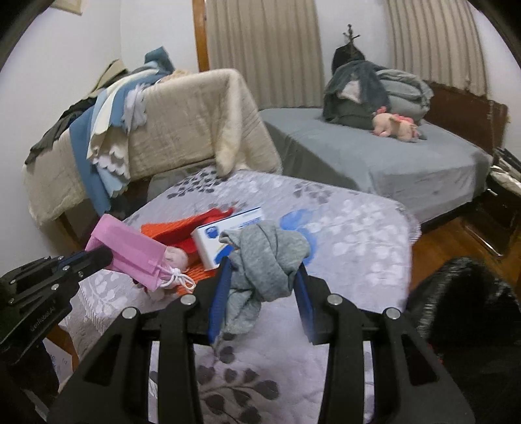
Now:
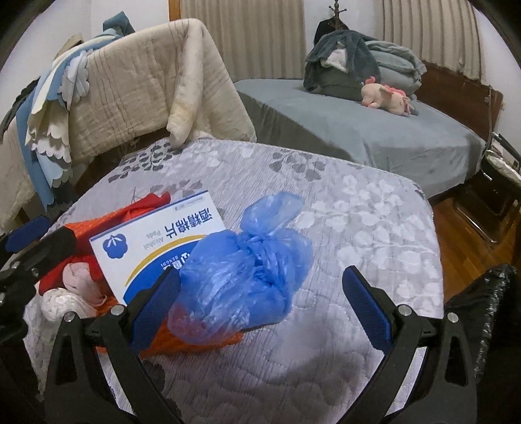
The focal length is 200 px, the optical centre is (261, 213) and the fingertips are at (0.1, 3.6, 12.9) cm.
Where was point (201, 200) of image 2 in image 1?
[256, 212]
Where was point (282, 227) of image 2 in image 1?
[300, 227]
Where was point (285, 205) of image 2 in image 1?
[304, 216]
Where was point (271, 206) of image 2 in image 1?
[294, 216]
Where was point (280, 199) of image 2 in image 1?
[300, 213]
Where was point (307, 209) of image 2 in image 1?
[316, 221]
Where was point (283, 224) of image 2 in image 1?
[301, 226]
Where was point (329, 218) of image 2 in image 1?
[330, 227]
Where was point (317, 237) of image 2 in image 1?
[320, 238]
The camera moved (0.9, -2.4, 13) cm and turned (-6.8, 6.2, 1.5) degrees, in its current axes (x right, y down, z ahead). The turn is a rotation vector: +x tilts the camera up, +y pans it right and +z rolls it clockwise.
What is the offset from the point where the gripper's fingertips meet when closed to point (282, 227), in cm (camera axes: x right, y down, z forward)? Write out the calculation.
Same point in image 1: (300, 227)
Lens distortion: small
Corrected for the turn = (300, 227) rotated by (6.8, -6.2, -1.5) degrees = (278, 202)
Disparity in y = 202 − 227 = -25 px
Pixels from centre = 202 − 213 = -11 px
Depth = (focal length × move down − pixels from centre × move ahead) / disparity = (200 × (-2.4) − (-11) × 13) / (-25) = (-480 − (-143)) / (-25) = -337 / (-25) = 13.5 cm
Right of the camera = (x − centre x) × depth / focal length = (282 − 261) × 13.5 / 200 = 1.4 cm
Down from the camera = (y − centre y) × depth / focal length = (227 − 213) × 13.5 / 200 = 0.9 cm
From the fingertips = (right, down, depth) − fingertips = (1.4, 0.9, 13.5) − (0.1, 3.6, 12.9) = (1.3, -2.7, 0.6) cm
Between the fingers? no
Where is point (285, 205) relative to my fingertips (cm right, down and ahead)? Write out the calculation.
Same point in image 1: (304, 216)
Lens distortion: small
Corrected for the turn = (304, 216) rotated by (6.8, -6.2, -1.5) degrees = (282, 191)
Disparity in y = 191 − 205 = -14 px
Pixels from centre = 191 − 213 = -22 px
Depth = (focal length × move down − pixels from centre × move ahead) / disparity = (200 × (-2.4) − (-22) × 13) / (-14) = (-480 − (-286)) / (-14) = -194 / (-14) = 13.9 cm
Right of the camera = (x − centre x) × depth / focal length = (285 − 261) × 13.9 / 200 = 1.7 cm
Down from the camera = (y − centre y) × depth / focal length = (205 − 213) × 13.9 / 200 = -0.6 cm
From the fingertips = (right, down, depth) − fingertips = (1.7, -0.6, 13.9) − (0.1, 3.6, 12.9) = (1.6, -4.2, 1.0) cm
Between the fingers? no
